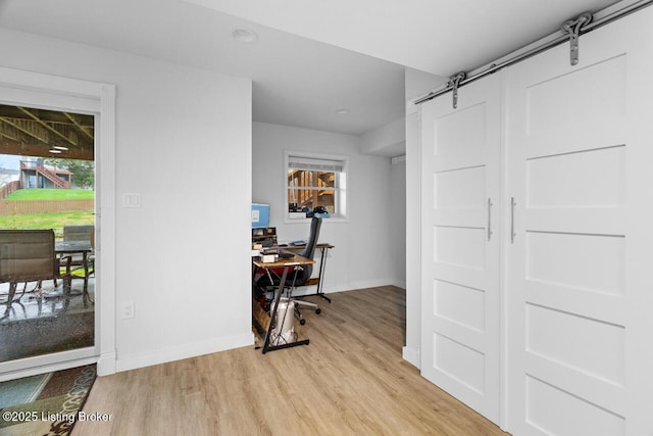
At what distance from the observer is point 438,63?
6.19 feet

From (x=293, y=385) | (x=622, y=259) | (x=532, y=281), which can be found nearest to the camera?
(x=622, y=259)

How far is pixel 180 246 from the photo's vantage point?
8.64ft

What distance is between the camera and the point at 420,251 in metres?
2.41

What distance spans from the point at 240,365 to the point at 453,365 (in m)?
1.63

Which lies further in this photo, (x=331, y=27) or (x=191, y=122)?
(x=191, y=122)

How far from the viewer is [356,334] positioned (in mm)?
3148

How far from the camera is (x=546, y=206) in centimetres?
155

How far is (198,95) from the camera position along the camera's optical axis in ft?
8.87

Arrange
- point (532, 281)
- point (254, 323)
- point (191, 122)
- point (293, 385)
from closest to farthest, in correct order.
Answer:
point (532, 281) < point (293, 385) < point (191, 122) < point (254, 323)

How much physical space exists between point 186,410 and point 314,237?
83.7 inches

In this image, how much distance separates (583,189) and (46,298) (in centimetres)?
362

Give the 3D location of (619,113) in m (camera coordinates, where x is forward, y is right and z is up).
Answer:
(1.28, 1.22, 0.43)

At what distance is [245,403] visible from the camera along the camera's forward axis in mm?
1983

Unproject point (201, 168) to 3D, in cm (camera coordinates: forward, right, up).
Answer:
(271, -110, 43)

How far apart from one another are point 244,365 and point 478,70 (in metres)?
2.72

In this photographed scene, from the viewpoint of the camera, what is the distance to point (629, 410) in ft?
4.10

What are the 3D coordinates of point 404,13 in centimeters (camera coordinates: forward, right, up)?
(141, 36, 93)

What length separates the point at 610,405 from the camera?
4.28 feet

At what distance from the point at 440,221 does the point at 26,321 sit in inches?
126

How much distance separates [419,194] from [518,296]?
40.9 inches

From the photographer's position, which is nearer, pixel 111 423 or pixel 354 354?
pixel 111 423

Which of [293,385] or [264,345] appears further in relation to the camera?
[264,345]
